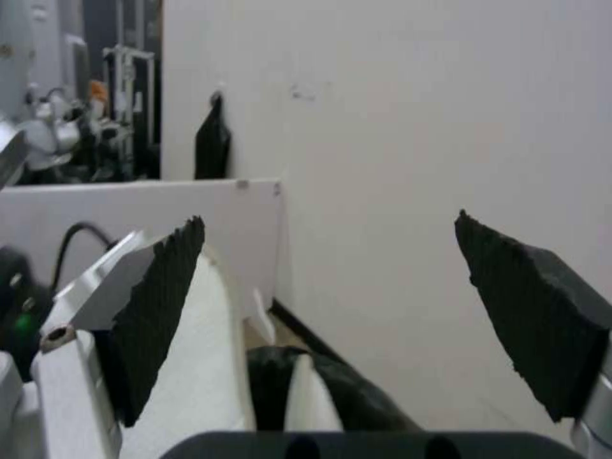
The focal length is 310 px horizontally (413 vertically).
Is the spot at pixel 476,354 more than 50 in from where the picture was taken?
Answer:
no
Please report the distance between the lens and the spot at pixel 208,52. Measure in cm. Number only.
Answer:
148.9
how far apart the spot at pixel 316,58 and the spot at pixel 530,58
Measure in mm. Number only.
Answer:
590
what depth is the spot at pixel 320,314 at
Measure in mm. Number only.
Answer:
1091
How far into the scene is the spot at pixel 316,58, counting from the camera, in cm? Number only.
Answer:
100.2
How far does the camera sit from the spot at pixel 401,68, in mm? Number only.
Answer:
796
